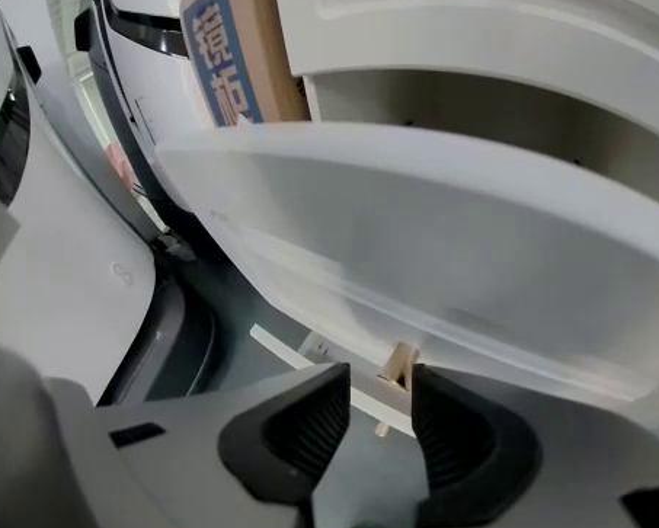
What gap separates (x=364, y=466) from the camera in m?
0.361

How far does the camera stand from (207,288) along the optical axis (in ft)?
2.604

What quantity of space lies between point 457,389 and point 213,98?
1.299 ft

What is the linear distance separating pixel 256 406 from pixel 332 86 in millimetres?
244

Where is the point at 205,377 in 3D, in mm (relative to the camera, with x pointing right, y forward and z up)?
(-332, 527, -289)

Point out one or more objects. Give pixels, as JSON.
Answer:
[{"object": "small wooden knob", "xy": [403, 365]}]

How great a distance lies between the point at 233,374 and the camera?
1.865 ft

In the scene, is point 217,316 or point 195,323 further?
point 217,316

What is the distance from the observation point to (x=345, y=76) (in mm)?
166

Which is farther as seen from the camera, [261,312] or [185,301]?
[261,312]

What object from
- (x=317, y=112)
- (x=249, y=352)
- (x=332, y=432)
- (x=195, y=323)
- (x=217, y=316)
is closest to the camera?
(x=332, y=432)

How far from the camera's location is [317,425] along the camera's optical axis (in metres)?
0.077

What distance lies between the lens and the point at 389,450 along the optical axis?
0.366 meters

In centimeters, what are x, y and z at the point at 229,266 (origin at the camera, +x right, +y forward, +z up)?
(-38.0, 83.0, -1.1)

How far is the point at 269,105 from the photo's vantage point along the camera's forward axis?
221mm

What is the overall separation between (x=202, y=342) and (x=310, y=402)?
0.567 m

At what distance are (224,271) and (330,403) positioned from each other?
836mm

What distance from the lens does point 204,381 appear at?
526 mm
